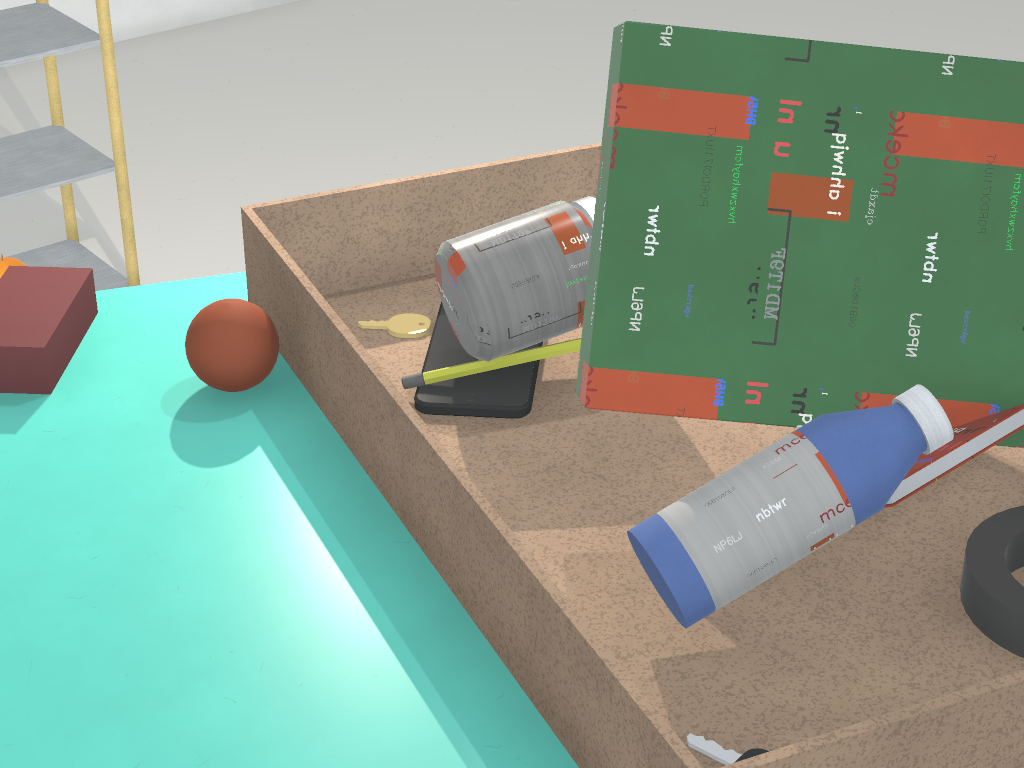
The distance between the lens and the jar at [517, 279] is 109.2 centimetres.
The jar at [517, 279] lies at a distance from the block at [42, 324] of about 30.0 centimetres.
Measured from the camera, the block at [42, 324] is 115.1 centimetres away.
